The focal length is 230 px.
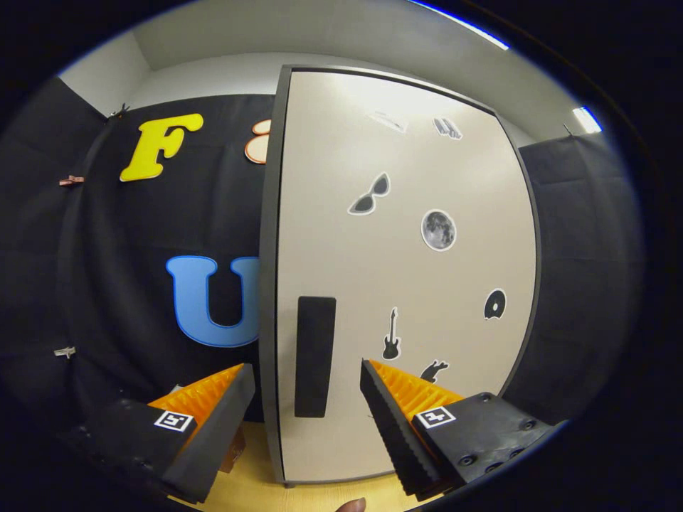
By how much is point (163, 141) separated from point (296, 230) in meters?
0.820

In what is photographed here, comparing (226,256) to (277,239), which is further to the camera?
(226,256)

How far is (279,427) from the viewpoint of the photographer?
0.186 meters

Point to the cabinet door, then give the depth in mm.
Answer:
(415, 284), 228 mm

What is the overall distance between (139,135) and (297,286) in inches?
38.19

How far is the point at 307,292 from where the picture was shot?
20.6 centimetres

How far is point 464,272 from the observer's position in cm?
24.0

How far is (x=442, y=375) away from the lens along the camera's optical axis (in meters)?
0.231

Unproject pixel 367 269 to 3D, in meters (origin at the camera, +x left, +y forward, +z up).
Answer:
(-0.025, 0.219, -0.014)

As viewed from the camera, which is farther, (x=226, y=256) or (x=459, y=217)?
(x=226, y=256)

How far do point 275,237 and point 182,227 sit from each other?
551 mm

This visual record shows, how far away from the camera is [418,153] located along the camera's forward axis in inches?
9.42

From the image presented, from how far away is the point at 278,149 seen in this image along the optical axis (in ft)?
0.687

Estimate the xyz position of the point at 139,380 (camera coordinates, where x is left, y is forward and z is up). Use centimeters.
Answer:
(67.5, 45.8, -49.6)

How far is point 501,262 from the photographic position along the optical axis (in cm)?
25.1

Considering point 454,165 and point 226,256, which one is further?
point 226,256

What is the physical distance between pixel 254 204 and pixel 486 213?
598 mm

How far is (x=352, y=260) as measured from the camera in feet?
0.711
